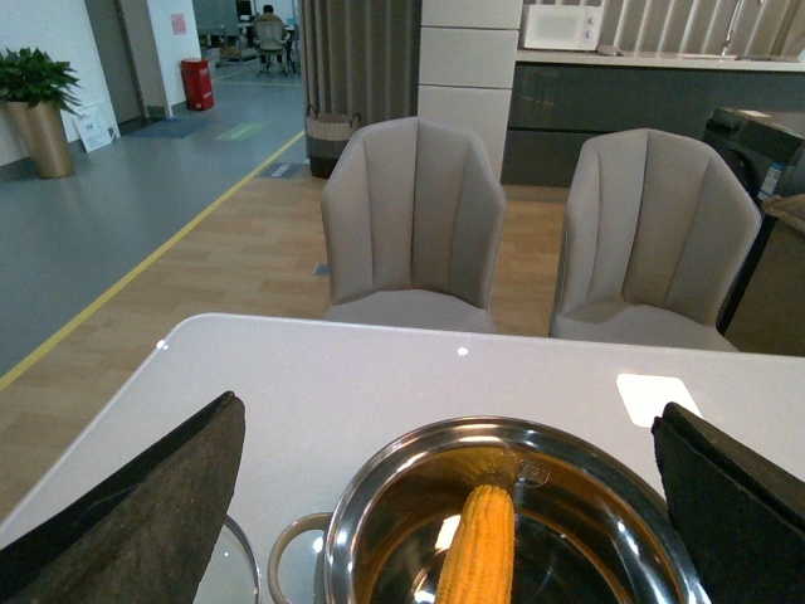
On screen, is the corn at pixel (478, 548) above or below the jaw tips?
The corn at pixel (478, 548) appears below the jaw tips in the image.

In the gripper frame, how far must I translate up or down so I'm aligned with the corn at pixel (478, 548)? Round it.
The gripper should go 0.23 m down.

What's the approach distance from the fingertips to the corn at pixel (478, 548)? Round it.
Something like 0.13 m.

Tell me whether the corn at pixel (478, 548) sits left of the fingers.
No

